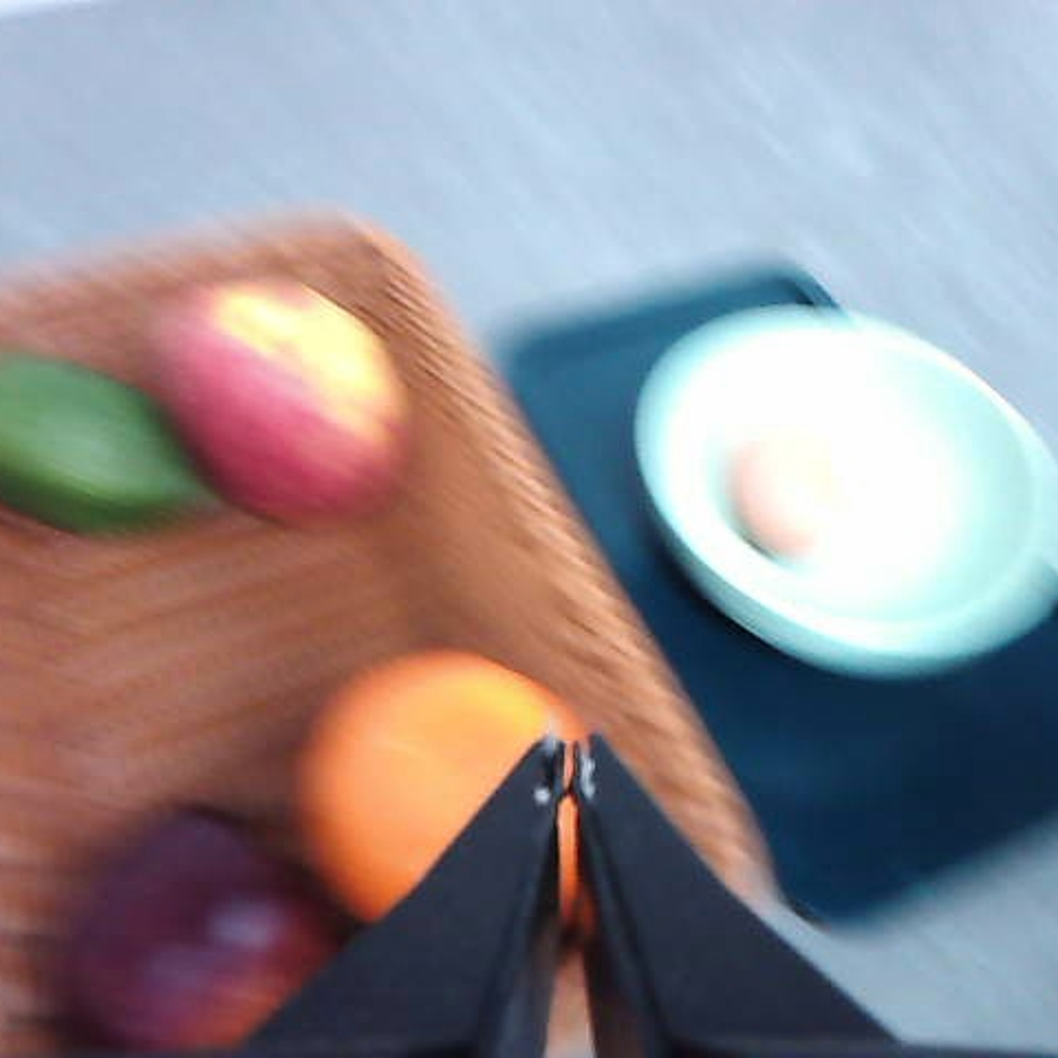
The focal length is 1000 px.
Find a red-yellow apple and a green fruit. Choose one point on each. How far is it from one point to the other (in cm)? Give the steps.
Red-yellow apple: at (285, 397), depth ~ 31.9 cm
Green fruit: at (62, 441), depth ~ 32.2 cm
Difference across the image ~ 7.3 cm
Depth difference = 32.2 - 31.9 = 0.3 cm
Straight-line distance = sqrt(difference across the image**2 + depth difference**2) = sqrt(7.3**2 + 0.3**2) = 7.3 cm
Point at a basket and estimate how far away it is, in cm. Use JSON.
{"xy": [131, 660], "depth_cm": 33.4}
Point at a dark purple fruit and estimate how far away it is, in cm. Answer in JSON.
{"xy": [197, 935], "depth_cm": 23.3}
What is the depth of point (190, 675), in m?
0.333
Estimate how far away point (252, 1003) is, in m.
0.235
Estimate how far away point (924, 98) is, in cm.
59.9
